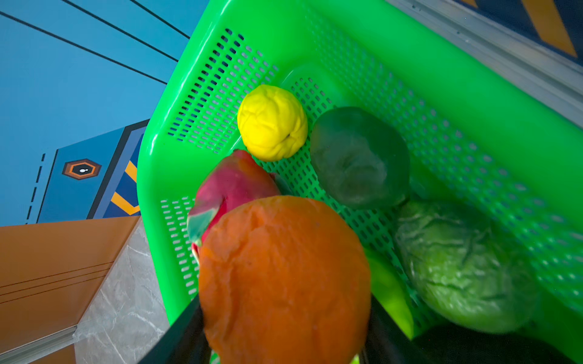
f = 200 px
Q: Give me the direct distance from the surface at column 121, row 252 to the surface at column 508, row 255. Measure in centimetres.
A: 70.5 cm
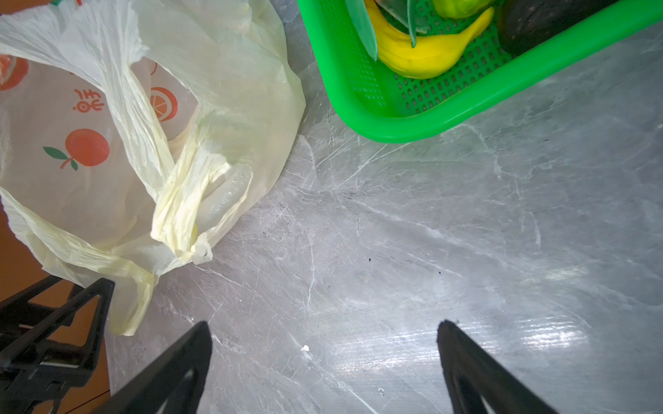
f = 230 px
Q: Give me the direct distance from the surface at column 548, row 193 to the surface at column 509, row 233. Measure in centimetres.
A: 4.3 cm
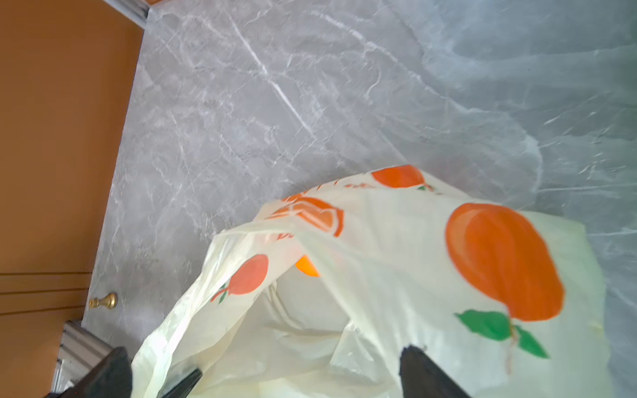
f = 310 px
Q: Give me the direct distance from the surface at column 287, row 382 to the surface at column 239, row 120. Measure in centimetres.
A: 36.1 cm
